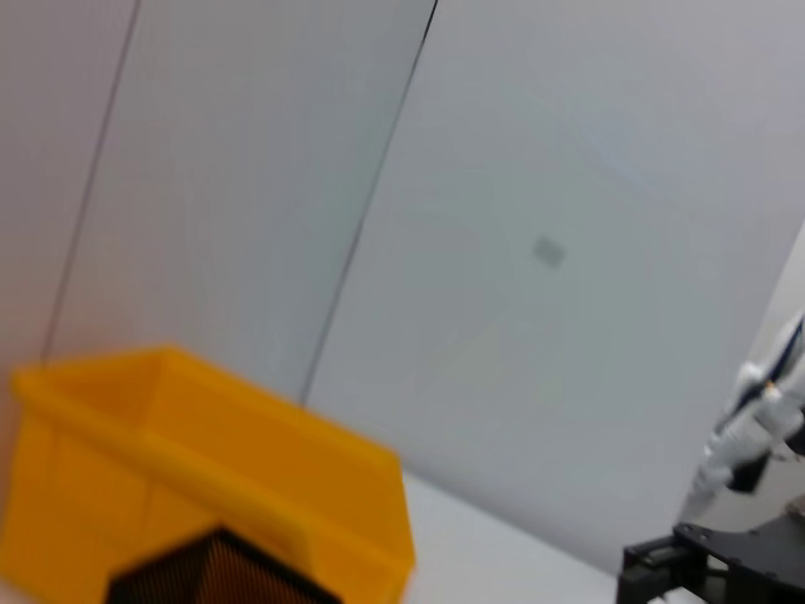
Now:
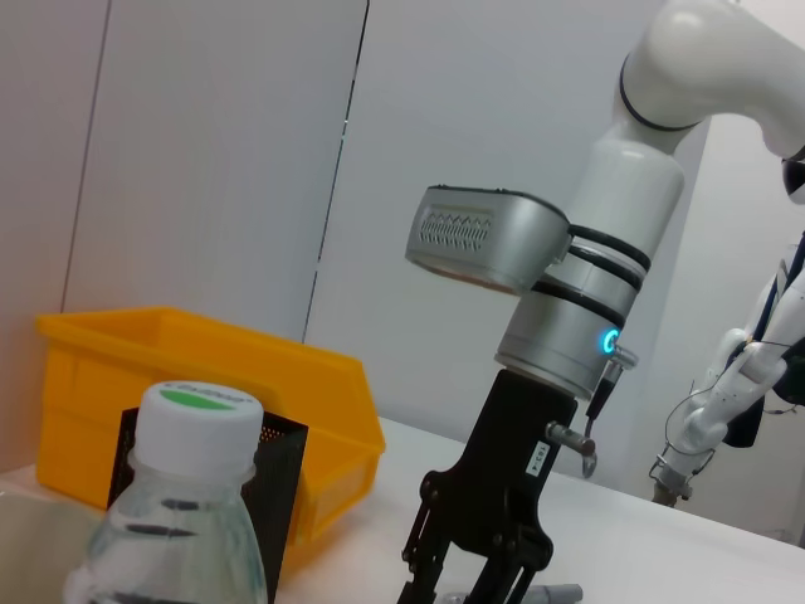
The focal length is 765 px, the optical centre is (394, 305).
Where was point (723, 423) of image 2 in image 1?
[728, 468]
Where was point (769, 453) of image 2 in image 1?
[760, 492]
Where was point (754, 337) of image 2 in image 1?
[771, 380]
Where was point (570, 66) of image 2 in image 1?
[667, 105]
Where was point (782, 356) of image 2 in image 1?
[800, 408]
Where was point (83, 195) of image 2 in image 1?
[89, 219]
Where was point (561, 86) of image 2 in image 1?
[653, 126]
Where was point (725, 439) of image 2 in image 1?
[727, 484]
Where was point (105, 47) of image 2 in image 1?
[137, 39]
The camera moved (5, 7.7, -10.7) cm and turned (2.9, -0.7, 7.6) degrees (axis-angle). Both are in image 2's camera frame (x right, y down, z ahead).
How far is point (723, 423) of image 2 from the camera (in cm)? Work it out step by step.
In image 1: (728, 468)
Lens distortion: small
With the camera's turn undone = (728, 468) rotated by (-2.9, 0.7, -7.6) degrees = (764, 463)
Parallax in x = 764 − 723 = 41 px
Pixels from centre = 764 − 394 = 370 px
Depth = (focal length × move right − pixels from centre × move ahead) / parallax = (765 × 5 − 370 × (-10.7)) / 41 = (3825 − (-3959)) / 41 = 7784 / 41 = 189.9 cm
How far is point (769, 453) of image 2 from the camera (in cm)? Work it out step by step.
In image 1: (760, 492)
Lens distortion: small
With the camera's turn undone = (760, 492) rotated by (-2.9, 0.7, -7.6) degrees = (801, 483)
Parallax in x = 801 − 769 = 32 px
Pixels from centre = 801 − 394 = 407 px
Depth = (focal length × move right − pixels from centre × move ahead) / parallax = (765 × 5 − 407 × (-10.7)) / 32 = (3825 − (-4354.9)) / 32 = 8179.9 / 32 = 255.6 cm
